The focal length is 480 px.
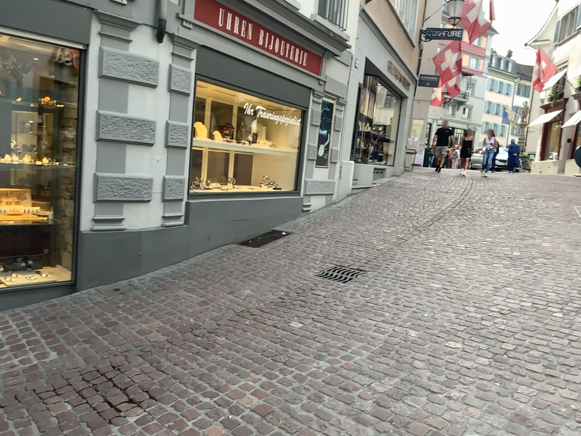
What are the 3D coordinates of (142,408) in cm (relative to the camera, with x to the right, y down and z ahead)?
(-75, 101, 256)

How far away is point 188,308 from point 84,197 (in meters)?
1.40

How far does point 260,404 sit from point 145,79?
3.22 meters

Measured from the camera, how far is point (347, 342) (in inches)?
131

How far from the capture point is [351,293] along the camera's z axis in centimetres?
442

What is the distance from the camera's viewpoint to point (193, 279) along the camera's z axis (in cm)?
468

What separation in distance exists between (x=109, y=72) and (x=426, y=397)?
11.9ft

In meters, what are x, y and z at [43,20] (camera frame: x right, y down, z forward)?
(-1.94, -1.58, 3.87)

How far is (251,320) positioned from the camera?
12.3 ft

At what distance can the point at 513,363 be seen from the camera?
3.01 meters

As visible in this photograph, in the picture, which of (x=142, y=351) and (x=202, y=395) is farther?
(x=142, y=351)

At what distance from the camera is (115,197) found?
449 centimetres

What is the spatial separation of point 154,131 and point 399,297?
2.79 metres

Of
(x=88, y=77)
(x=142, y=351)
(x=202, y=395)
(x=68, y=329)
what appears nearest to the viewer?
(x=202, y=395)

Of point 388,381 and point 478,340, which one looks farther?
point 478,340

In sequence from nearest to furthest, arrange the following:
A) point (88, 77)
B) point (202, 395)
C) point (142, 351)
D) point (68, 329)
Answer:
1. point (202, 395)
2. point (142, 351)
3. point (68, 329)
4. point (88, 77)

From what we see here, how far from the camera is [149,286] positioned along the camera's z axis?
176 inches

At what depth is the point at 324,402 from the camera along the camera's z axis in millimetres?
2557

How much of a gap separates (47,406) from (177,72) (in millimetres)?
3373

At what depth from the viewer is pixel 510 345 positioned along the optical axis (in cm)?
329

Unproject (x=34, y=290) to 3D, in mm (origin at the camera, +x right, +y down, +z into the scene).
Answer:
(-2167, 623, 4168)

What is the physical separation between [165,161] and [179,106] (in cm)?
59

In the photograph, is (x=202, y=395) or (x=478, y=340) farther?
(x=478, y=340)
